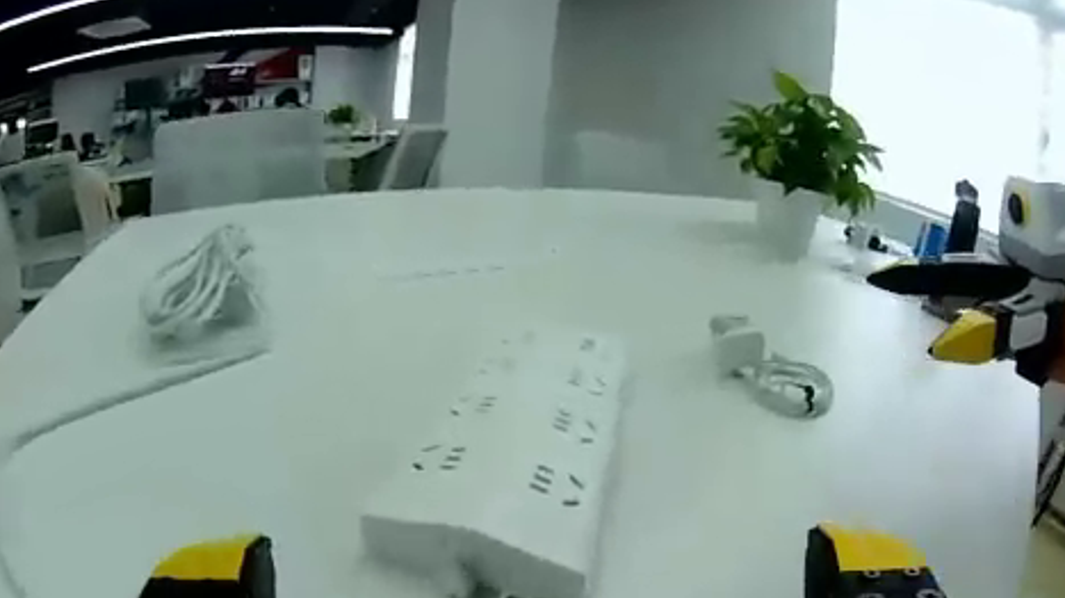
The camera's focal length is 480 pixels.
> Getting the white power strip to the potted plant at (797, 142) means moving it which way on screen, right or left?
right
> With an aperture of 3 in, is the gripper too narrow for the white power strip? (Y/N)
Y
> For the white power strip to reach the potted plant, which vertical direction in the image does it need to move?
up
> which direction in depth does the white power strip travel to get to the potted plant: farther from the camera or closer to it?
farther
